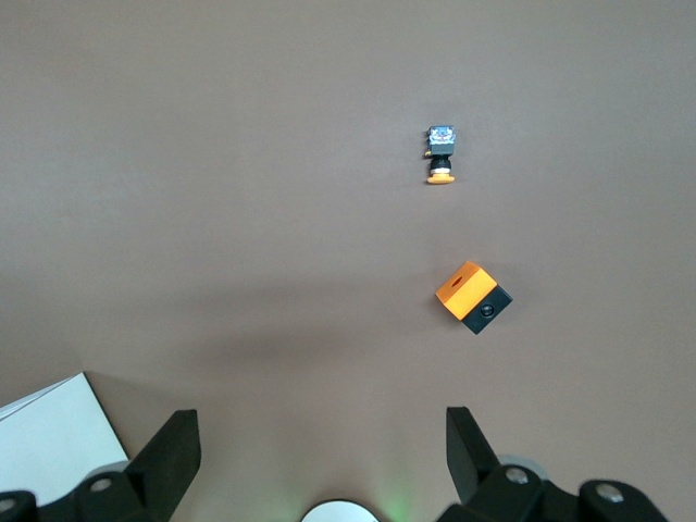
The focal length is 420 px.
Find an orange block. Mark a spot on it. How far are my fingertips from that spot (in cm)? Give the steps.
Where the fingertips would meet: at (322, 415), depth ≈ 16.4 cm
Orange block: at (470, 285), depth ≈ 56.8 cm
Ahead = object depth - fingertip depth = 56.8 - 16.4 = 40.4 cm
Right of the fingertips ≈ 17.2 cm
Down from the fingertips ≈ -2.9 cm
Distance = sqrt(ahead^2 + right^2 + down^2) = sqrt(40.4^2 + 17.2^2 + (-2.9)^2) = 44.0 cm
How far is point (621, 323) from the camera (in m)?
0.64
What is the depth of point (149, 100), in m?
0.62
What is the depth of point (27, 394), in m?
0.69
